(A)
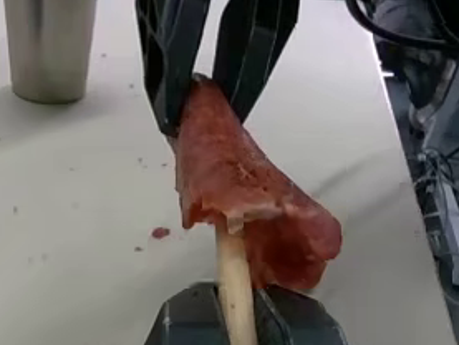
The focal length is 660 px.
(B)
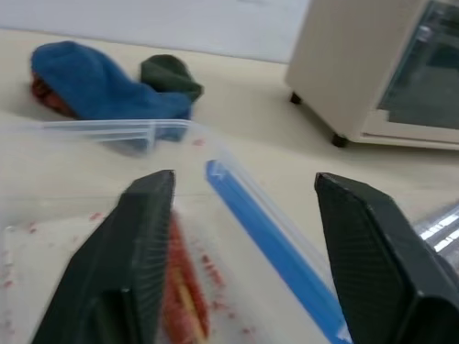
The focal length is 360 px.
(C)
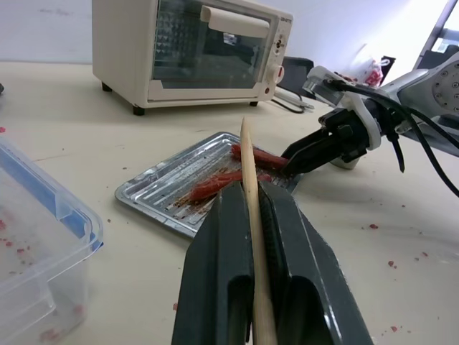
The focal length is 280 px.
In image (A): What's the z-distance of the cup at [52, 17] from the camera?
391 mm

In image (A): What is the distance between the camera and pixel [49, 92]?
412 mm

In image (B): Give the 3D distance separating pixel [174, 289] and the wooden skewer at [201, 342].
33 mm

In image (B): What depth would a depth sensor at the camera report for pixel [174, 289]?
203 mm

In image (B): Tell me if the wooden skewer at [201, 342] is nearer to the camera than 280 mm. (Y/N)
Y

